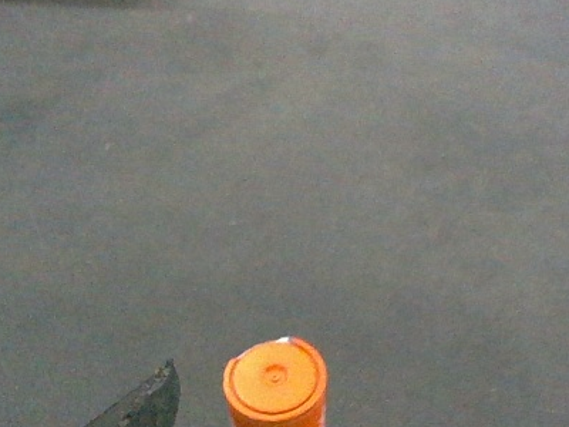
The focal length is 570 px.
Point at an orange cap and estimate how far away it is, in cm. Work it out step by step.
Position in the image: (273, 386)
Edges: (232, 421), (323, 421)
Size in pixels = 323 - 232 = 91 px
True size ≈ 4.0 cm
Depth = focal length · true size / size in pixels = 570 · 4.0 / 91 = 25.1 cm
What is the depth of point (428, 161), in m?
0.575
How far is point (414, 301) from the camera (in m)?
0.413
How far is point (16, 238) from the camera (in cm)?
44.7
